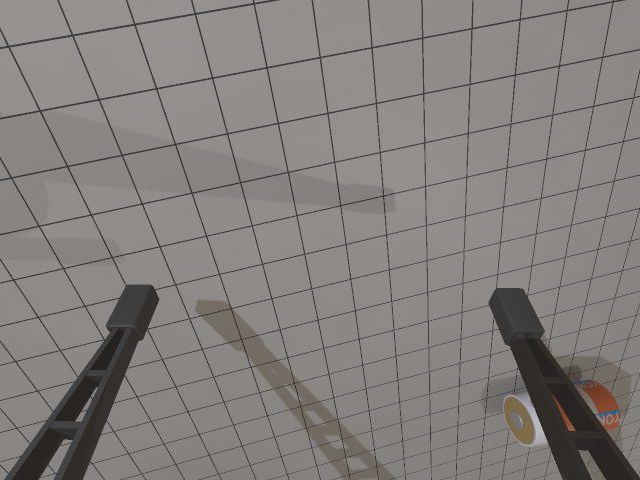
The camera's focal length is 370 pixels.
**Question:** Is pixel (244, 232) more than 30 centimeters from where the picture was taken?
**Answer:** No

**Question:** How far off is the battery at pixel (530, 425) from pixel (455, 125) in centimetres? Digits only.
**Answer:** 16.0

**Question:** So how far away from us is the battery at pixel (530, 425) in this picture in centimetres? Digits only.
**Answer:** 19.3

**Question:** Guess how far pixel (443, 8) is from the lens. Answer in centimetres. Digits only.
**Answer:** 11.6

